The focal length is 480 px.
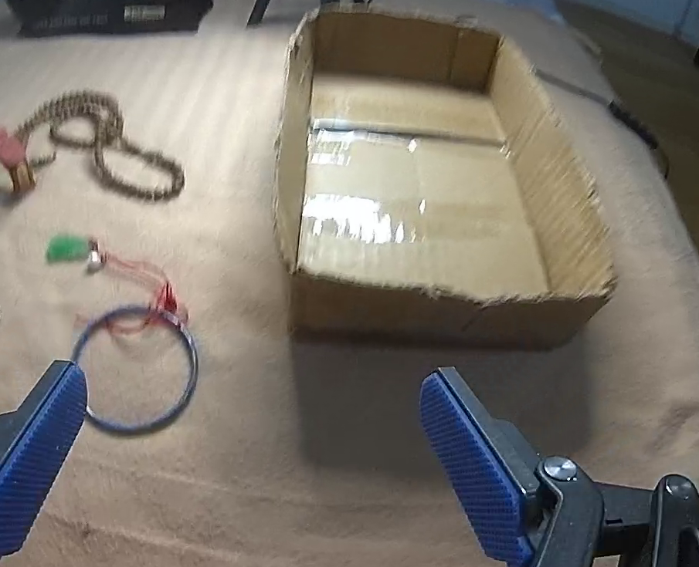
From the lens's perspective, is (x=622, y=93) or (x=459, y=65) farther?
(x=622, y=93)

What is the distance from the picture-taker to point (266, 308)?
258mm

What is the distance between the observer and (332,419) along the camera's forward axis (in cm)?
23.0

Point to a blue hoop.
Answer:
(137, 370)

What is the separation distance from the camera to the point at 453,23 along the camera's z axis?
1.139 feet

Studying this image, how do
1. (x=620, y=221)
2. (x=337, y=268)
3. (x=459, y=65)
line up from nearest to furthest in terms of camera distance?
1. (x=337, y=268)
2. (x=620, y=221)
3. (x=459, y=65)

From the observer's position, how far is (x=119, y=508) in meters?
0.19

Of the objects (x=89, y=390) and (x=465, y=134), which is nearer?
(x=89, y=390)

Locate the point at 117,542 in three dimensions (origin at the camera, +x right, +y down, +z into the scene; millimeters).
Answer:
(-100, 125, 179)

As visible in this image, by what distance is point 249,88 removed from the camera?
37.0 centimetres

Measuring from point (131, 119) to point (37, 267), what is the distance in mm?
151

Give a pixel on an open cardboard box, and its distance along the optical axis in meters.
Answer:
(431,178), 0.321 meters

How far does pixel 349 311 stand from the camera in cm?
21.6

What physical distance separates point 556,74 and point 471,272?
316 mm

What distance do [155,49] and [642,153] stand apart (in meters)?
0.50

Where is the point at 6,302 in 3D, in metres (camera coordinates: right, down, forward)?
(-0.205, 0.017, 0.234)

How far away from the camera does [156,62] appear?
0.39 meters

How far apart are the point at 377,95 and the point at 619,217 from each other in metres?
0.22

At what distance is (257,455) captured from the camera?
0.703ft
